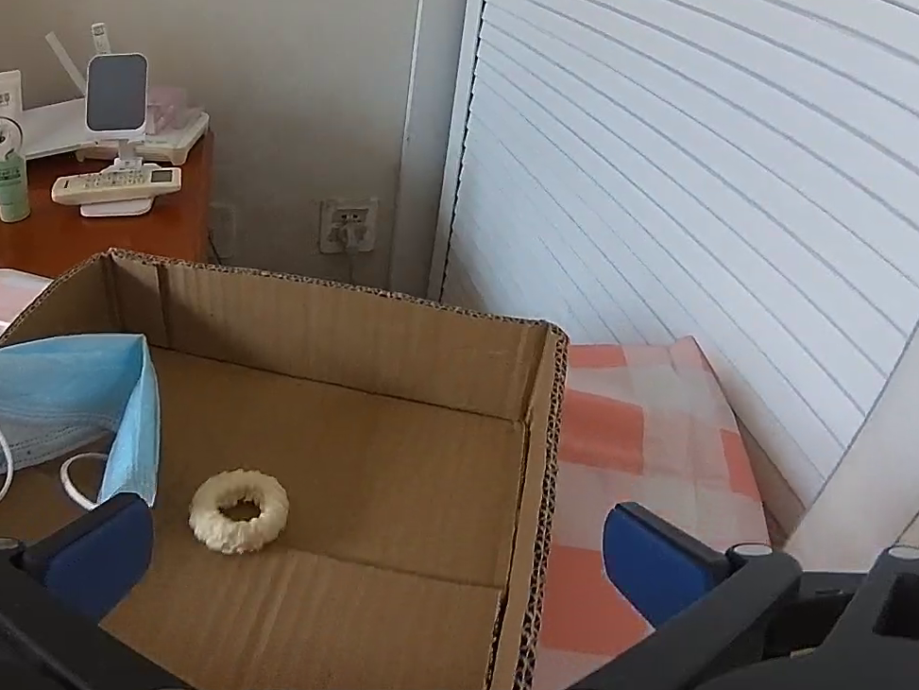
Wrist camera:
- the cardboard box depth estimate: 14 inches
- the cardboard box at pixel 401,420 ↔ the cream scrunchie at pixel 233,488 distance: 4 inches
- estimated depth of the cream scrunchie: 12 inches
